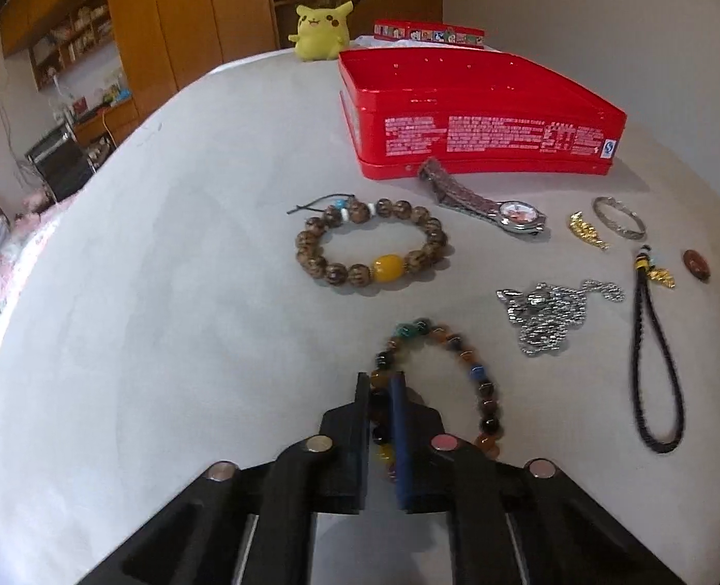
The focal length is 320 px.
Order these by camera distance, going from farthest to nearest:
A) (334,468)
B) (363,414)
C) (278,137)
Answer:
(278,137) → (363,414) → (334,468)

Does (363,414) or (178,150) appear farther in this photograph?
(178,150)

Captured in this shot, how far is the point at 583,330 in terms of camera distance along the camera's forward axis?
130mm

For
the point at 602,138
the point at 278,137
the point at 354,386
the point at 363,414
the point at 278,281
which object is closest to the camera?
the point at 363,414

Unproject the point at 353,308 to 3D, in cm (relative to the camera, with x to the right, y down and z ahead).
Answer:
(-0.3, 0.8, 14.9)

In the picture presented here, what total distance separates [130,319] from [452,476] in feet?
0.624

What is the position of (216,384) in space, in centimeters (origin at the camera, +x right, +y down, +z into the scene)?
(-6.5, 4.1, 12.9)

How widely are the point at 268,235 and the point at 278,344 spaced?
0.257ft

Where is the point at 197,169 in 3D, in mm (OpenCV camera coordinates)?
(-161, -121, 268)

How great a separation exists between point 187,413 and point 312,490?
0.288ft

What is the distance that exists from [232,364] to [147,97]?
2503mm

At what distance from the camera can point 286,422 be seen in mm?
117

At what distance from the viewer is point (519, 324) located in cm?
13.6

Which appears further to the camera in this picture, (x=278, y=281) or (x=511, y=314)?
(x=278, y=281)

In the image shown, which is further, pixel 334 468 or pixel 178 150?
pixel 178 150

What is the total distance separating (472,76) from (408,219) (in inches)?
12.70

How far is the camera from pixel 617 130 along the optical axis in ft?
0.615

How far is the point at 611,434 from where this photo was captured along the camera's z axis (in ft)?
0.312

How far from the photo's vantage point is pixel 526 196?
200mm

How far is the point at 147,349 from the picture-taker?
14.3 centimetres

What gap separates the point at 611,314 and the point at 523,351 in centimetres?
6.5

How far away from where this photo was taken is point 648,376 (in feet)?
0.349

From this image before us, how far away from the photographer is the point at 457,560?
0.135ft
